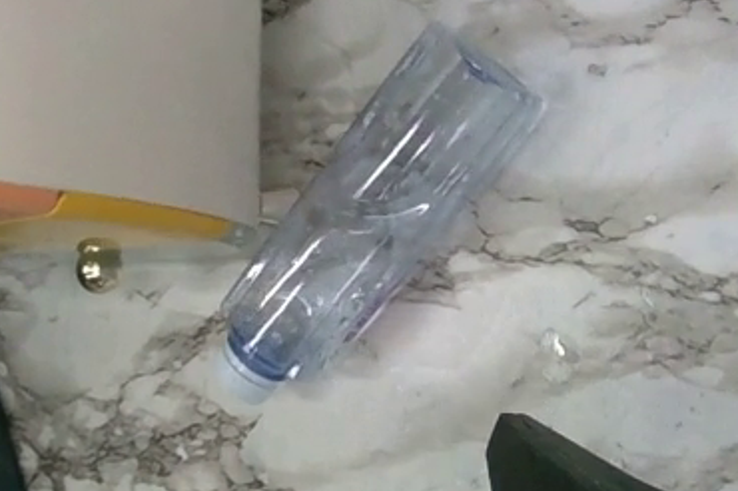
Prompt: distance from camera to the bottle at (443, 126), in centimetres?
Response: Roughly 36.6 cm.

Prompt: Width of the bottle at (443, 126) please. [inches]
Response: Best guess: 2.3 in.

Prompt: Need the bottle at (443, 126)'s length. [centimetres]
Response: Best guess, 20.1 cm.

